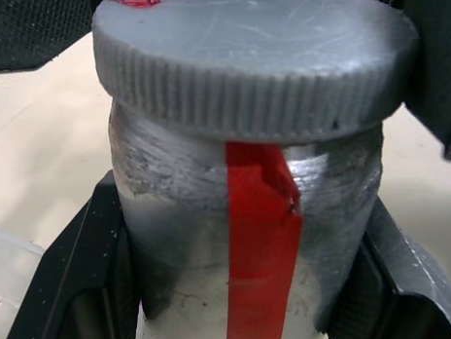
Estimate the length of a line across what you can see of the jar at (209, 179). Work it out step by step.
Actual size: about 4.2 cm
Endpoints: (116, 179), (379, 179)
Size in the image = 379 - 116 = 263 px
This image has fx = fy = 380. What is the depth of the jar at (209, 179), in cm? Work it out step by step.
Distance from the camera = focal length * actual size / size in the image = 380 * 4.2 / 263 = 6.1 cm
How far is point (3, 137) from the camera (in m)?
0.35
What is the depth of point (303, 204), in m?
0.05
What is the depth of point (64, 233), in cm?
6.7
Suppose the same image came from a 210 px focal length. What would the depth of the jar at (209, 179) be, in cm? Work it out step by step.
Distance from the camera = focal length * actual size / size in the image = 210 * 4.2 / 263 = 3.4 cm
